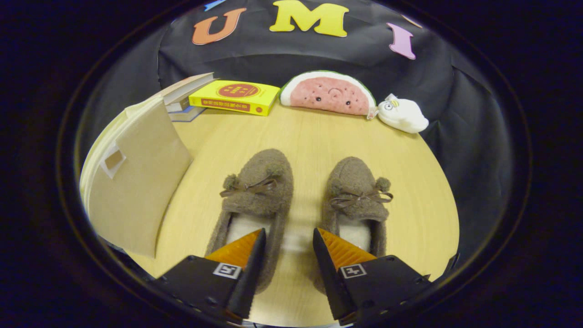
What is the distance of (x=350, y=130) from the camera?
363 mm

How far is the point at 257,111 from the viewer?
0.36 m

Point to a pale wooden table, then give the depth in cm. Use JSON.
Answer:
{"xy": [314, 136], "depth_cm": 32.8}

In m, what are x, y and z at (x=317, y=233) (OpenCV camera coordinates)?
(0.022, 0.077, 0.130)

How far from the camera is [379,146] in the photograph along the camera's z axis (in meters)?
0.33

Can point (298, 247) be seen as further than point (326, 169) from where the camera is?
No

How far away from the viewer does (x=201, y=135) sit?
0.977 feet

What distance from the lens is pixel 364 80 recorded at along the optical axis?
0.54m

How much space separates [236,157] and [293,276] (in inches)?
9.62

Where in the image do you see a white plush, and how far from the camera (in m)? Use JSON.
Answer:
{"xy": [403, 116], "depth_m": 0.357}

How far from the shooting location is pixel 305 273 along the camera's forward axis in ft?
0.45

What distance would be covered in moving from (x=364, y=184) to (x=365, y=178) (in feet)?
0.04

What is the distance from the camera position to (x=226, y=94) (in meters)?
0.35

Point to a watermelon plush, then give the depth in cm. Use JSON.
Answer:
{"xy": [328, 93], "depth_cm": 36.1}

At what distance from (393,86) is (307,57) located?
0.47m

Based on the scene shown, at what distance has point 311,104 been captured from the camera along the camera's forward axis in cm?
39.2

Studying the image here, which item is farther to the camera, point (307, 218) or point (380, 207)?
point (307, 218)

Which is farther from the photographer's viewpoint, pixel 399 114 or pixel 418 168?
pixel 399 114

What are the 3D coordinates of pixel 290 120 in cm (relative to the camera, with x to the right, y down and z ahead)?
(-1.3, -13.7, 36.7)

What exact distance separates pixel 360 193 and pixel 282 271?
145 millimetres

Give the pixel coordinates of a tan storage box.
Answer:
(136, 182)

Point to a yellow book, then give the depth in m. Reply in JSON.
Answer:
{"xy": [234, 97], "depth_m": 0.345}
